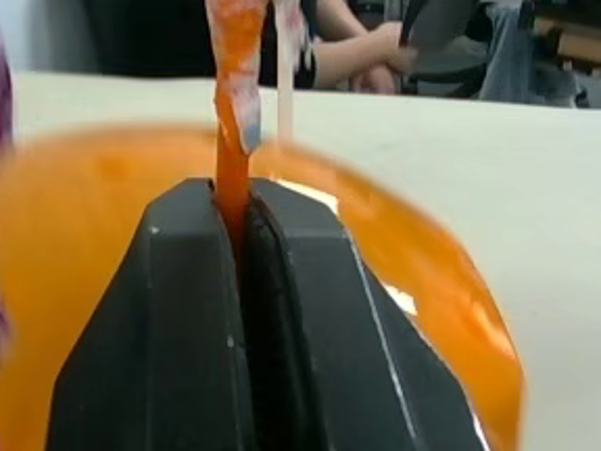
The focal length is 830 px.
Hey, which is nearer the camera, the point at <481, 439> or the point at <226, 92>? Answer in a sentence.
Between the point at <481, 439> and the point at <226, 92>, the one more in the foreground is the point at <481, 439>.
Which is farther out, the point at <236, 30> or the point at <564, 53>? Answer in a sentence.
Of the point at <236, 30> and the point at <564, 53>, the one sitting further away is the point at <564, 53>.
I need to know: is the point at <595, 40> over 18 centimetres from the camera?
Yes.
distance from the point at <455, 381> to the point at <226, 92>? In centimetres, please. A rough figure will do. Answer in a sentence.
The distance from the point at <455, 381> to the point at <226, 92> is 4 centimetres.
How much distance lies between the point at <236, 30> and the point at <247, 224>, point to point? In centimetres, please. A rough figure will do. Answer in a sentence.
Measured in 3D, the distance from the point at <236, 30> to the point at <247, 224> is 2 centimetres.
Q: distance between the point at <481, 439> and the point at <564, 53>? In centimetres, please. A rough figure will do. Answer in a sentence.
The direct distance between the point at <481, 439> and the point at <564, 53> works out to 27 centimetres.
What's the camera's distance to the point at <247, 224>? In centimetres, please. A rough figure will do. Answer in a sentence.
Along the camera's viewing axis, the point at <247, 224> is 9 centimetres out.
